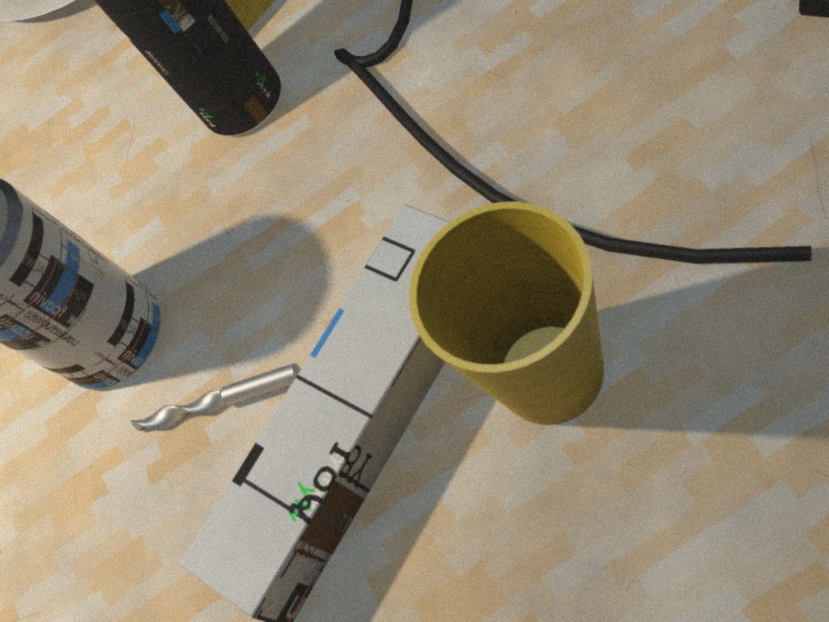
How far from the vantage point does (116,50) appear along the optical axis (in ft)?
2.093

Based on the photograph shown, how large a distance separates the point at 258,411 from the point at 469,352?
0.432 ft

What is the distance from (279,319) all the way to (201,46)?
14.8 centimetres

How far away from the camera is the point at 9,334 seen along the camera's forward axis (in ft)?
1.498

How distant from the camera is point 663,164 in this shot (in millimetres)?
471

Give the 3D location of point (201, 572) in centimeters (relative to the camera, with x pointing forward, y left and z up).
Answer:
(42.1, 9.3, -11.4)

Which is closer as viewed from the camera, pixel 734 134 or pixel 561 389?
pixel 561 389

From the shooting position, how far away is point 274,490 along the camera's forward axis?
0.426m

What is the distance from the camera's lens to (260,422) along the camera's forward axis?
1.596 feet

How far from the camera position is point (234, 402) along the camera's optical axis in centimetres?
48.9

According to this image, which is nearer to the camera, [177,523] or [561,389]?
[561,389]

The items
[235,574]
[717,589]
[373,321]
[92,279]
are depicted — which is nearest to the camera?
[717,589]

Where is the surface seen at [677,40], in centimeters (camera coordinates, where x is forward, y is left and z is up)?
(49.8, -13.6, 14.0)

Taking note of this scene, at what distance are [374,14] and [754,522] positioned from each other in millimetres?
359

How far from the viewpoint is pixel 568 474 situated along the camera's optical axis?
42.4cm

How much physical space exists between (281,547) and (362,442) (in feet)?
0.185

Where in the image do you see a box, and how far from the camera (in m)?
(324, 440), 0.428 m

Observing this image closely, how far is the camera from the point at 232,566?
1.370ft
